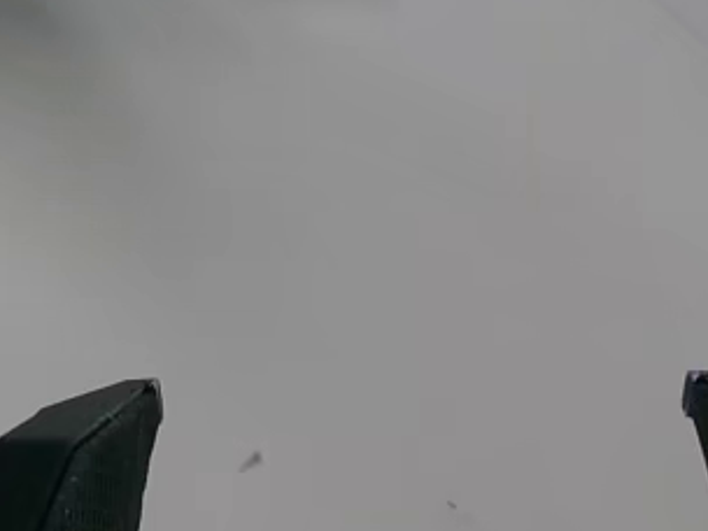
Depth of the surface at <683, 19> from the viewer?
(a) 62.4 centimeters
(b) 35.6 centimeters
(b) 35.6 centimeters
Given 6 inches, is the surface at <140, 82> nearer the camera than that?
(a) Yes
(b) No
(b) No
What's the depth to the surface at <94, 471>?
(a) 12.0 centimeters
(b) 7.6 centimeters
(b) 7.6 centimeters
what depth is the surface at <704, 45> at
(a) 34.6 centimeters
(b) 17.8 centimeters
(a) 34.6 centimeters
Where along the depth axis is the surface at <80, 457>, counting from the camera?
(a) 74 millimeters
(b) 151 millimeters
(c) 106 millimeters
(a) 74 millimeters
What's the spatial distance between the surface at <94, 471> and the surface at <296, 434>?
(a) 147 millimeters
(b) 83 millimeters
(a) 147 millimeters
